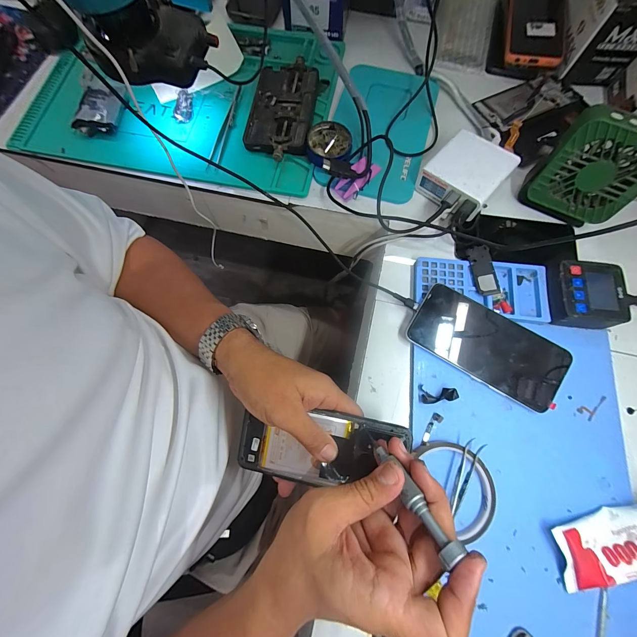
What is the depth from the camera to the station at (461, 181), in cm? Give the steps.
Edge pixels: (504, 149), (448, 217)
Actual size across the view ≈ 11.5 cm
Size in the image = √((504 − 448)² + (217 − 149)²) = 88 px
Focal length ≈ 290 px
Distance from the camera = focal length × actual size ÷ size in the image = 290 × 11.5 ÷ 88 = 37.9 cm
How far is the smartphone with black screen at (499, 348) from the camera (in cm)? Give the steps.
Edge pixels: (417, 309), (560, 387)
Actual size across the view ≈ 18.2 cm
Size in the image = √((560 − 417)² + (387 − 309)²) = 163 px
Distance from the camera = focal length × actual size ÷ size in the image = 290 × 18.2 ÷ 163 = 32.4 cm
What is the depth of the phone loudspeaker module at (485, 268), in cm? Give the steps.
Edge pixels: (475, 245), (490, 296)
Actual size across the view ≈ 6.3 cm
Size in the image = √((490 − 475)² + (296 − 245)²) = 53 px
Distance from the camera = focal length × actual size ÷ size in the image = 290 × 6.3 ÷ 53 = 34.5 cm
